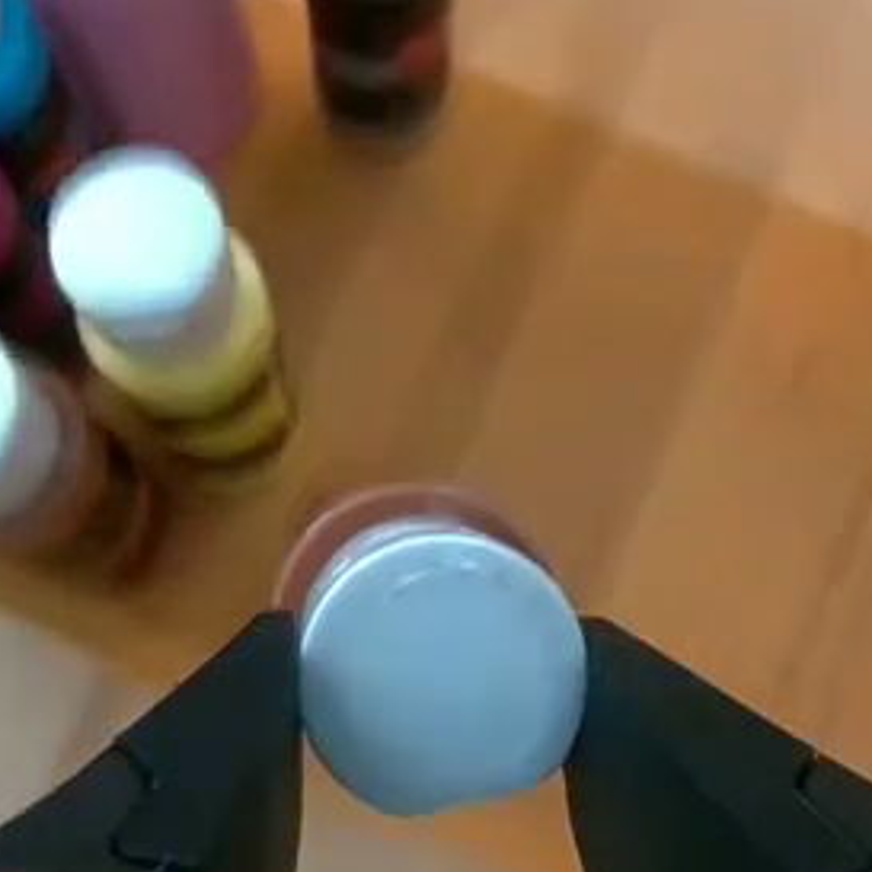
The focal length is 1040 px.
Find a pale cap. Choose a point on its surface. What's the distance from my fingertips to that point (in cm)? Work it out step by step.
Where the fingertips would meet: pixel (435, 686), depth: about 11.0 cm
Pale cap: pixel (436, 672), depth: about 9.6 cm
Ahead = object depth - fingertip depth = 9.6 - 11.0 = -1.4 cm
Right of the fingertips: about -0.1 cm
Down from the fingertips: about -0.4 cm
Distance = sqrt(ahead^2 + right^2 + down^2) = sqrt((-1.4)^2 + (-0.1)^2 + (-0.4)^2) = 1.5 cm
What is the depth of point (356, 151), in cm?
26.8
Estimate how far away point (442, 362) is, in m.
0.255
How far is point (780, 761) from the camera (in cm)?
7.3
